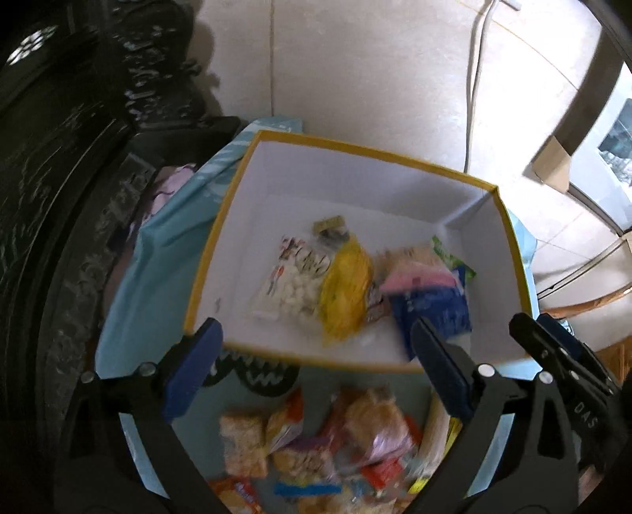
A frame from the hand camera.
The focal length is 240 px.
What's the z-distance of the yellow-rimmed white cardboard box at pixel <356, 150> from the camera?
~26.1 centimetres

What's the z-distance of the pale blue tablecloth at pixel <130, 301> from the camera?
~25.4 centimetres

What's the z-distance of the spot at <246, 72> from the camera?
~26.5 centimetres

What's the z-distance of the spot at <199, 274> from the camera?
~16.9 centimetres

